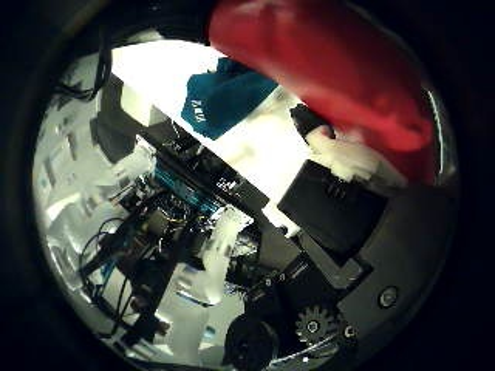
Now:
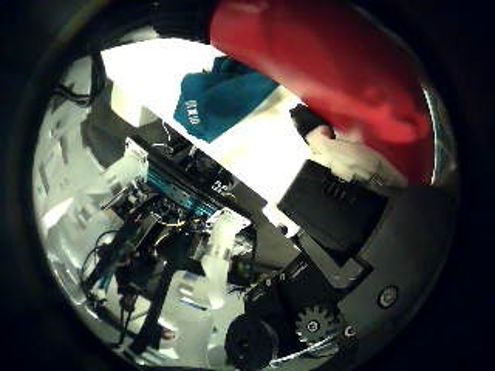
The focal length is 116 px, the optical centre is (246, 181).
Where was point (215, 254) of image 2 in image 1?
[216, 250]
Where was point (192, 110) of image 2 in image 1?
[198, 109]
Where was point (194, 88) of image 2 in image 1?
[199, 88]
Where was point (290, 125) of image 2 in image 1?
[290, 125]
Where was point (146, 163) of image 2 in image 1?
[154, 158]
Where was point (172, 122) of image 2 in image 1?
[180, 121]
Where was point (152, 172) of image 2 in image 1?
[160, 168]
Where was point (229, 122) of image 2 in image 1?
[232, 121]
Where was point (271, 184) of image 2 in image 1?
[272, 184]
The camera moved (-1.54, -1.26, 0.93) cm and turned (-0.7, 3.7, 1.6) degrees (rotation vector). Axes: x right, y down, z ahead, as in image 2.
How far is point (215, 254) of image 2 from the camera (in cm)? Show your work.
Same point in image 1: (216, 250)
Lens distortion: too large to triangulate
Estimated depth: about 35.4 cm
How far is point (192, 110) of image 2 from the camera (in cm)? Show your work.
Same point in image 1: (198, 109)
Lens distortion: too large to triangulate
Estimated depth: about 26.4 cm
